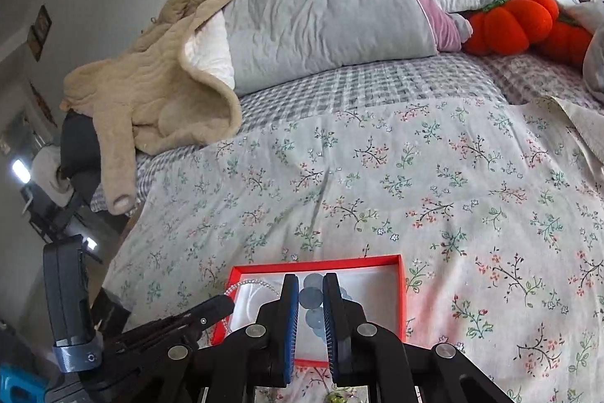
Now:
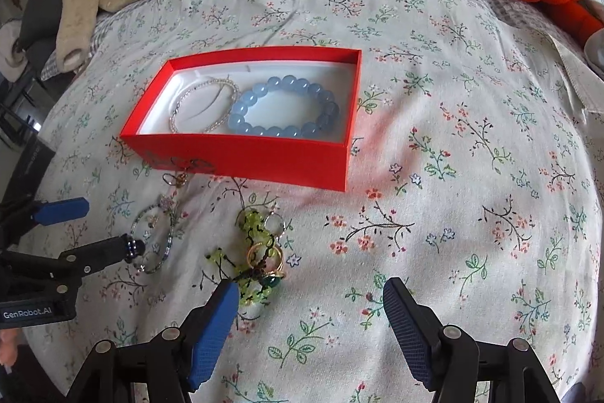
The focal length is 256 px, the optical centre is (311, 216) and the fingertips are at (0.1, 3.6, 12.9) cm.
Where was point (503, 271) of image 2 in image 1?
[536, 391]
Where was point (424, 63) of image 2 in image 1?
[456, 213]
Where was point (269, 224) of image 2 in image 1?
out of view
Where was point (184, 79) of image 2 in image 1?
[253, 284]
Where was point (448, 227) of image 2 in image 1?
[488, 374]
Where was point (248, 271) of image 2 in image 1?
out of view
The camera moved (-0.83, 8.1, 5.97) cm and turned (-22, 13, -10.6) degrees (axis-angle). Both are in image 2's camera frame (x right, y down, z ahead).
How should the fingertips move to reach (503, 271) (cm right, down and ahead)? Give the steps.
In image 1: (536, 391)
Lens distortion: too large to triangulate
Depth by eye ≈ 14.8 cm
Right of the camera ≈ 14.3 cm
Down from the camera ≈ 4.1 cm
From the fingertips = (right, down, depth) - fingertips = (14.3, 4.1, 14.8) - (0.1, 3.6, 12.9) = (14.2, 0.5, 1.9) cm
Between the fingers? no
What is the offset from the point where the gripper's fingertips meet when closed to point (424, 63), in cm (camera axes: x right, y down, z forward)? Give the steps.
In image 1: (456, 213)
Lens distortion: too large to triangulate
Depth by eye ≈ 21.9 cm
Right of the camera ≈ 12.1 cm
Down from the camera ≈ -16.4 cm
From the fingertips = (right, down, depth) - fingertips = (12.1, -16.4, 21.9) - (0.1, 3.6, 12.9) = (12.0, -20.0, 9.0) cm
Between the fingers? no
